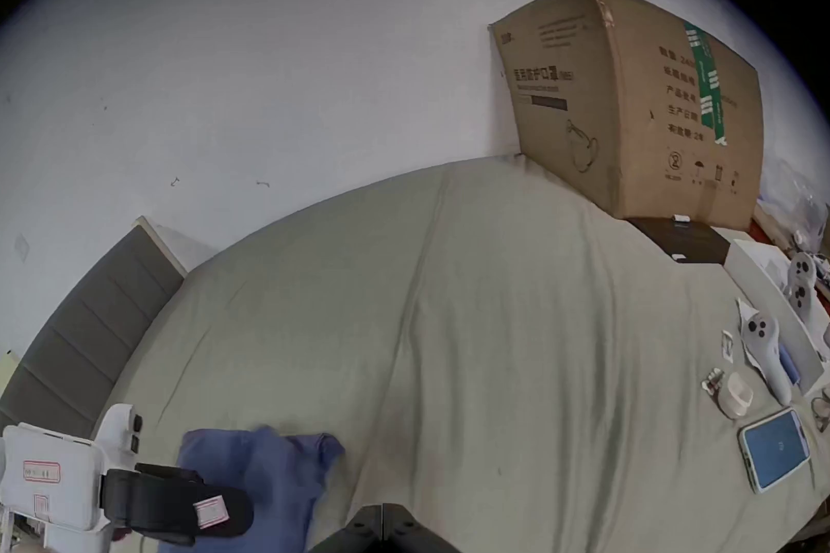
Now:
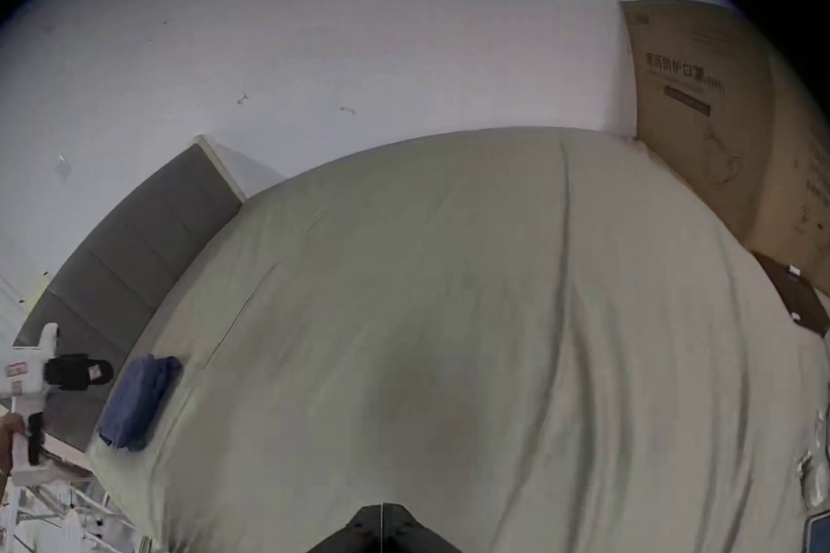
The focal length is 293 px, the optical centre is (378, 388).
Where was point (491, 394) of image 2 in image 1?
[341, 403]
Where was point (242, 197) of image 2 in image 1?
[183, 272]
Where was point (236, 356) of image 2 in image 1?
[176, 411]
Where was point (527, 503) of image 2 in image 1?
[370, 482]
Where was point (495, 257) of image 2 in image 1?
[358, 296]
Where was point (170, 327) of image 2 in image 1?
[128, 396]
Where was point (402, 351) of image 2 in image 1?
[283, 385]
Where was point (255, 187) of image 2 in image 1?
[193, 262]
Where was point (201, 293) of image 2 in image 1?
[152, 363]
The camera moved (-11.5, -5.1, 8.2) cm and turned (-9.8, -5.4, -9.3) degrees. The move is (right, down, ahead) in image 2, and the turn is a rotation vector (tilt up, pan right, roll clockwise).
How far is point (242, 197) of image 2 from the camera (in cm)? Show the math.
Same point in image 1: (183, 272)
Lens distortion: too large to triangulate
Depth by eye ≈ 99.6 cm
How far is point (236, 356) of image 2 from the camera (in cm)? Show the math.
Same point in image 1: (176, 411)
Lens distortion: too large to triangulate
Depth by eye ≈ 43.5 cm
